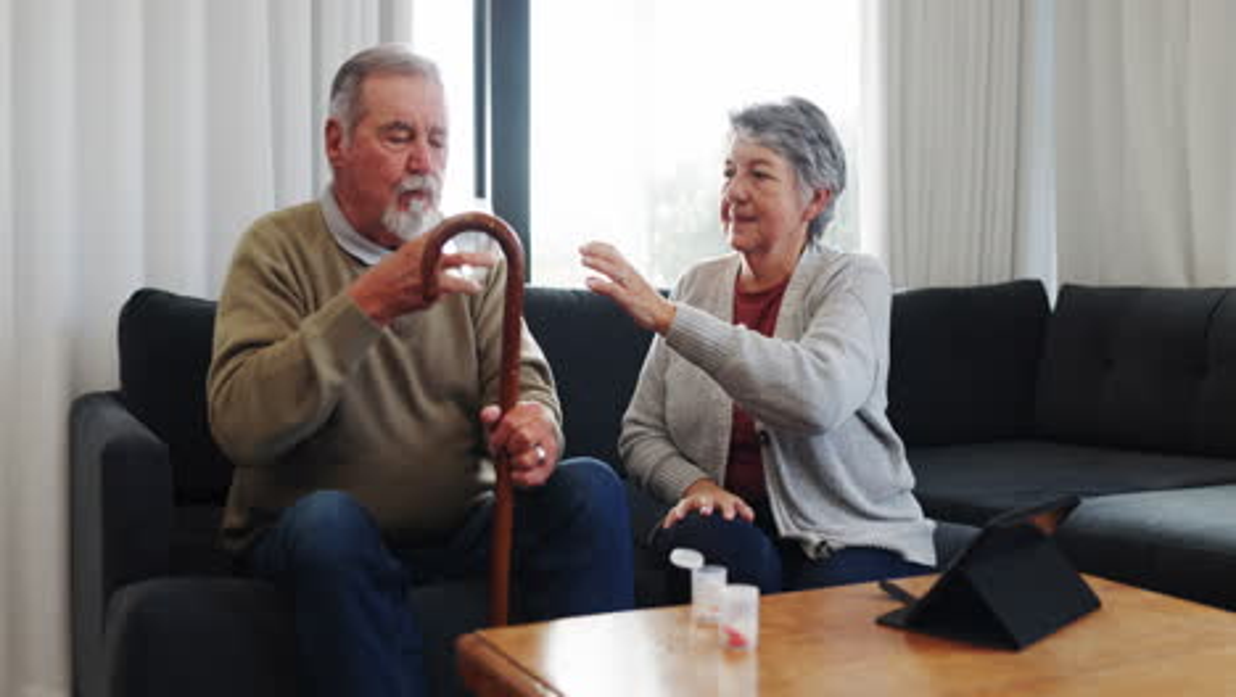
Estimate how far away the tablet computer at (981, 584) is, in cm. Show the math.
Endpoints: (880, 616), (1066, 517)
Actual span ≈ 22.3 cm
Span in pixels = √((1066 - 880)² + (616 - 517)²) = 211 px
Focal length ≈ 1320 px
Distance from the camera = focal length · actual span / span in pixels = 1320 · 22.3 / 211 = 139.5 cm
